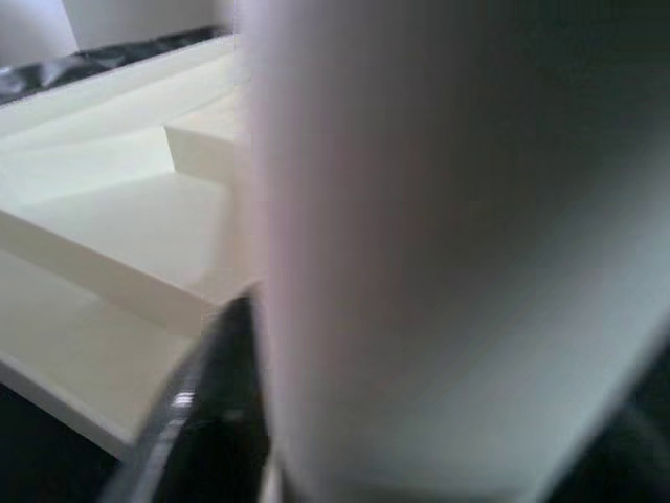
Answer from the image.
depth from camera for the surface at x=656, y=206
(in cm) 4.7 centimeters.
depth from camera for the surface at x=528, y=209
(in cm) 4.6 centimeters.
depth from camera for the surface at x=555, y=243
(in cm) 4.8 centimeters.
